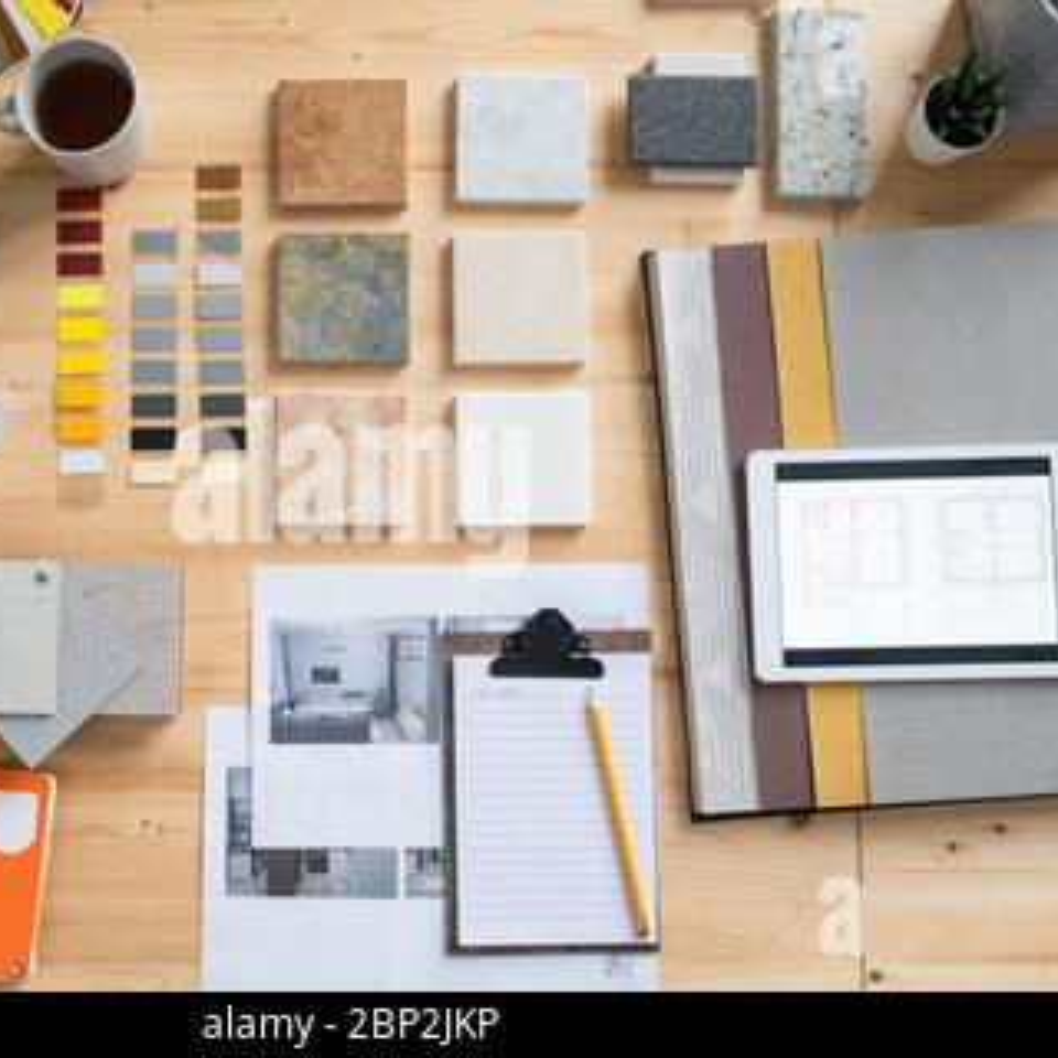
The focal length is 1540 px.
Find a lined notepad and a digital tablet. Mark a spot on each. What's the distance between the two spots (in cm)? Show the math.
Lined notepad: at (547, 808), depth ≈ 111.9 cm
Digital tablet: at (917, 563), depth ≈ 111.1 cm
Difference across the image ≈ 32.0 cm
Depth difference = 111.9 - 111.1 = 0.8 cm
Distance = √(difference across the image² + depth difference²) = √(32.0² + 0.8²) = 32.0 cm
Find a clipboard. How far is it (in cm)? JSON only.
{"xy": [537, 662], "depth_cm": 112.3}
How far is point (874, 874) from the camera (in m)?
1.116
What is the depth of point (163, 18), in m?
1.159
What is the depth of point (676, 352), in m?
1.126
